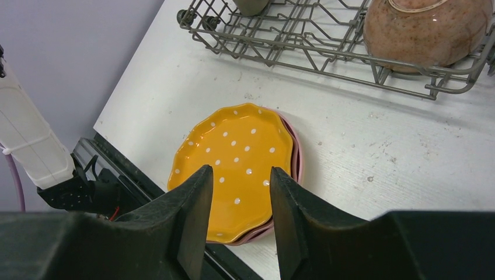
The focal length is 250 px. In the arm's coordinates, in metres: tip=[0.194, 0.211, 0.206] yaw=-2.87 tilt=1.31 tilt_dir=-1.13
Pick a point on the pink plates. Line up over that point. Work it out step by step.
Pink plates: pixel (296, 153)
Where the gripper would land: (331, 208)
Gap right in the image ≈ -0.021 m
Gap up in the image ≈ 0.062 m
Image right, in the arm's axes = (cos(yaw), sin(yaw)) = (cos(-2.87), sin(-2.87)) = (-0.963, -0.268)
Image up, in the arm's axes = (-sin(yaw), cos(yaw)) = (0.268, -0.963)
Move = gap right * image right + gap up * image up = -0.021 * (-0.963, -0.268) + 0.062 * (0.268, -0.963) = (0.037, -0.054) m
Target = tip + move = (0.194, 0.211) + (0.037, -0.054) = (0.231, 0.157) m
Length of the move = sqrt(0.037^2 + (-0.054)^2) = 0.065 m
Already lined up (within 0.02 m)? 0.065 >= 0.02, so no
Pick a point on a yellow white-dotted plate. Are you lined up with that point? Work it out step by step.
Yellow white-dotted plate: pixel (234, 158)
Where the gripper would land: (331, 208)
Gap right in the image ≈ -0.114 m
Gap up in the image ≈ 0.072 m
Image right, in the arm's axes = (cos(yaw), sin(yaw)) = (cos(-2.87), sin(-2.87)) = (-0.963, -0.268)
Image up, in the arm's axes = (-sin(yaw), cos(yaw)) = (0.268, -0.963)
Move = gap right * image right + gap up * image up = -0.114 * (-0.963, -0.268) + 0.072 * (0.268, -0.963) = (0.129, -0.039) m
Target = tip + move = (0.194, 0.211) + (0.129, -0.039) = (0.323, 0.172) m
Length of the move = sqrt(0.129^2 + (-0.039)^2) = 0.135 m
Lined up (within 0.02 m)? 0.135 >= 0.02, so no
